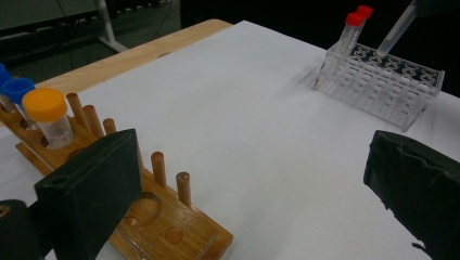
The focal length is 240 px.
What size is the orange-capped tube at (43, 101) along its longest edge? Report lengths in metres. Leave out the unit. 0.041
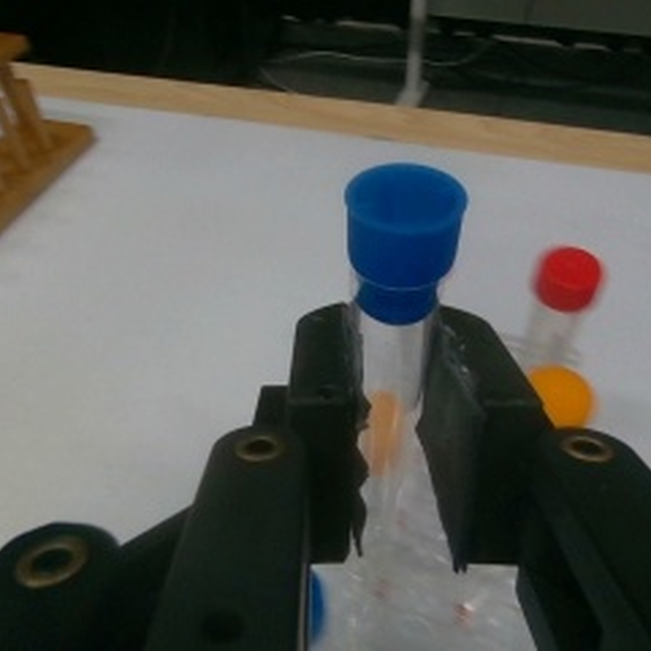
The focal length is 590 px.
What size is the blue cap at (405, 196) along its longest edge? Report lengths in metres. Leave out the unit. 0.021
